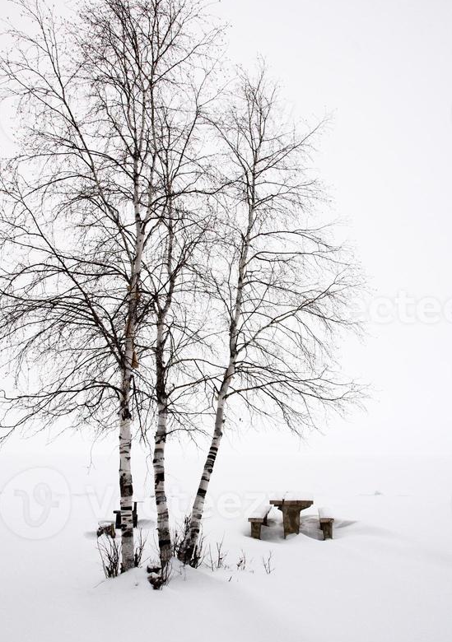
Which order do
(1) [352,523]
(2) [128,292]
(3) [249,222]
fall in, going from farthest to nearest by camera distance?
(1) [352,523] > (3) [249,222] > (2) [128,292]

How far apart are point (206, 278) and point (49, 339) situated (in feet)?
8.97

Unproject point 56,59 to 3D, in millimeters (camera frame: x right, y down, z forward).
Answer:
(-2776, -4279, 7678)

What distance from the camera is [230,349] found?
343 inches

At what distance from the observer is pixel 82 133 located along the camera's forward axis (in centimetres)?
785

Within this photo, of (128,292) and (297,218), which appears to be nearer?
(128,292)

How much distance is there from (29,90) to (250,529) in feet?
32.6

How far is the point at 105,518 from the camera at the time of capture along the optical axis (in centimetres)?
1241

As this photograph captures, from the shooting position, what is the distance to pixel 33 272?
7.07 m

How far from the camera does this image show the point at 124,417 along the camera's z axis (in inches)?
287

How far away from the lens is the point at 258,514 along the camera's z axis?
11.8m

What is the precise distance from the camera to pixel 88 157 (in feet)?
25.5

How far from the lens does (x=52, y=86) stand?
766 cm

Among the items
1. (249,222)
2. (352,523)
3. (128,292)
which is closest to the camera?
(128,292)

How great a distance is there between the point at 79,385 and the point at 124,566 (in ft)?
9.33

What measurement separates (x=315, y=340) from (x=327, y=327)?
32cm

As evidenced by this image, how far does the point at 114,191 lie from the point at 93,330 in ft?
7.57

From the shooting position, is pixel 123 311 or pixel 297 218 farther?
pixel 297 218

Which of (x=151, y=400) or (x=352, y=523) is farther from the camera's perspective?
(x=352, y=523)

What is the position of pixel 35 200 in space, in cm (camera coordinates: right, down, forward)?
(-294, -186, 724)

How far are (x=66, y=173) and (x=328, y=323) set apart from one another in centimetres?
516

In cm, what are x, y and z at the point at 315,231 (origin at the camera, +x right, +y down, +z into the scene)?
(169, -168, 908)

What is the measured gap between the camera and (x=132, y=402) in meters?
7.83
